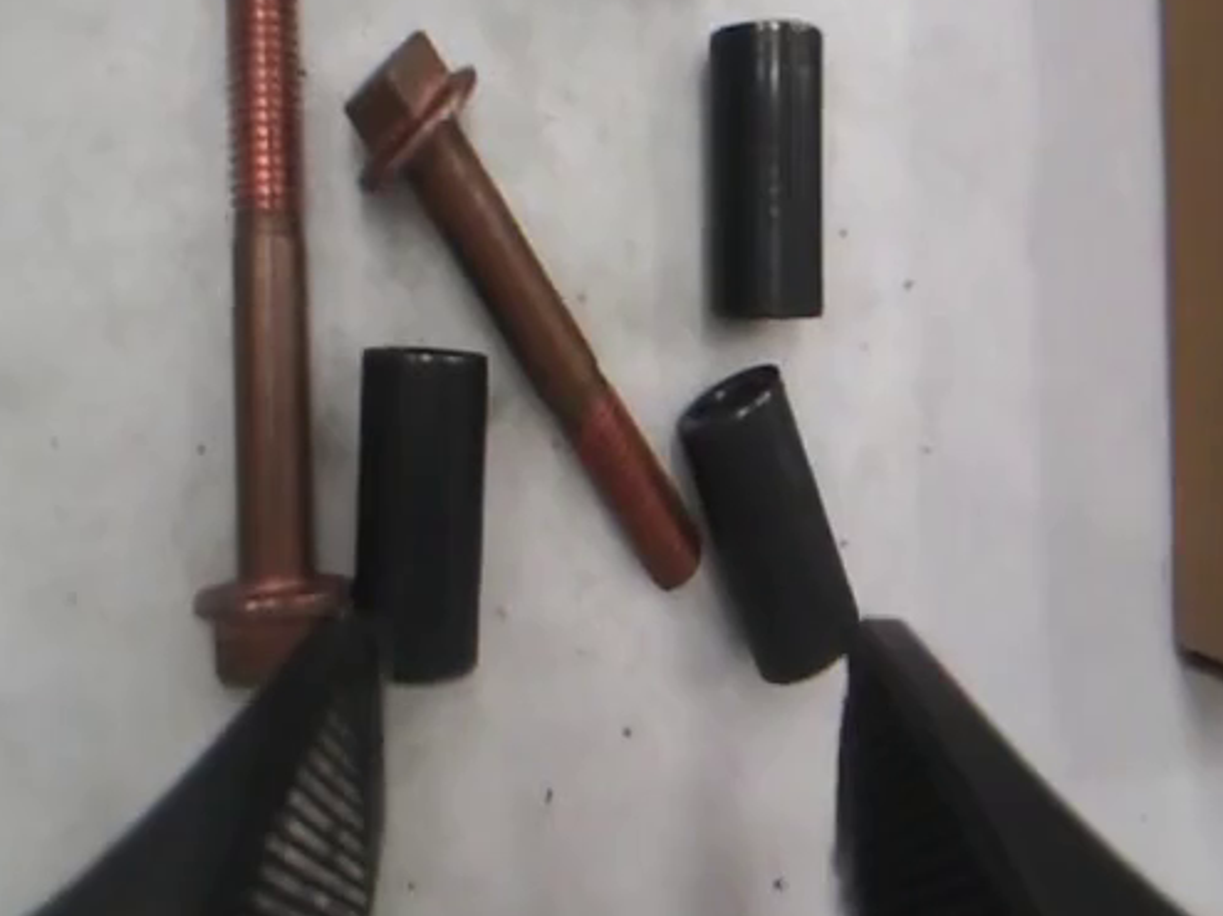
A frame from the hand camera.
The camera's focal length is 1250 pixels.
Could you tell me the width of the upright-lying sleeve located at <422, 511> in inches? 0.6 in
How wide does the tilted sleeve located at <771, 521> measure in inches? 0.6 in
